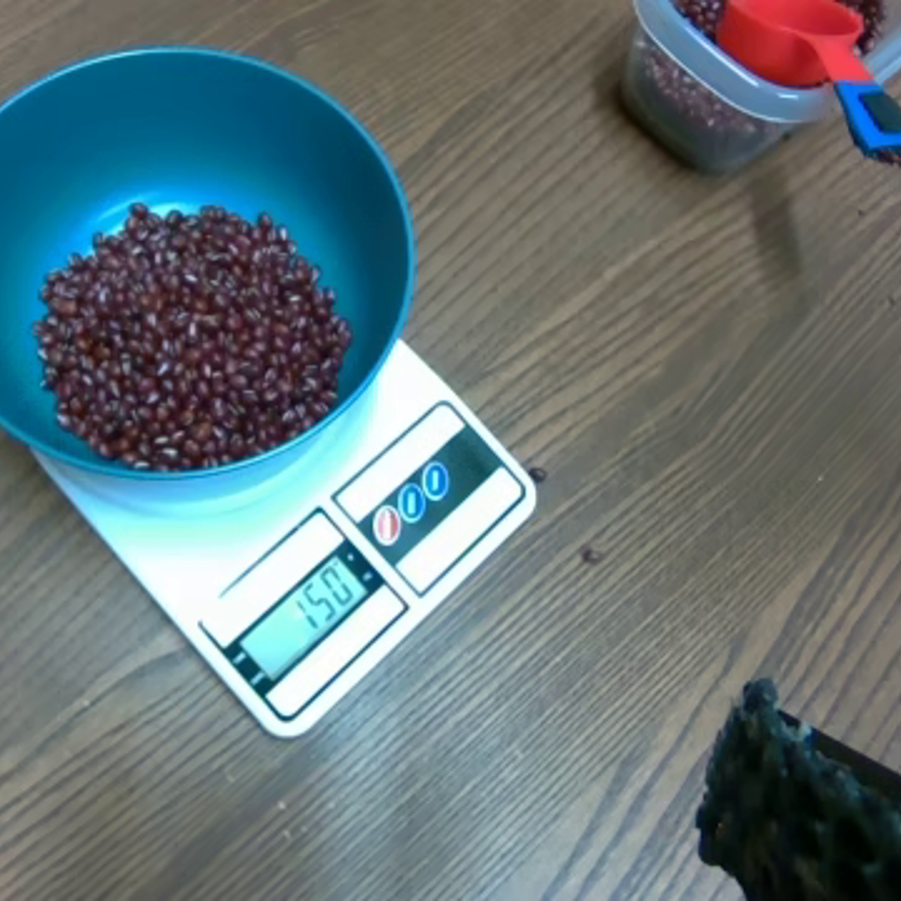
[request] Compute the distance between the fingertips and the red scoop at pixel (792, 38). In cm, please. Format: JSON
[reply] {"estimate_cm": 42.0}
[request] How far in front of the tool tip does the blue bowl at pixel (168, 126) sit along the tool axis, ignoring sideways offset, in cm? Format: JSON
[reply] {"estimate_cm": 28.0}
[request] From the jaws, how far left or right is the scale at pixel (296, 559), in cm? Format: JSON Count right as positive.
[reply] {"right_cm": -1.8}
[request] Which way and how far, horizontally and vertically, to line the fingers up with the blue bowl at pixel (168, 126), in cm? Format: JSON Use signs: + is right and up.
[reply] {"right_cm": -6.9, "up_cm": 4.7}
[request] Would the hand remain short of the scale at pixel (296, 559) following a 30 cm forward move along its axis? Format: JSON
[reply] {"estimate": false}
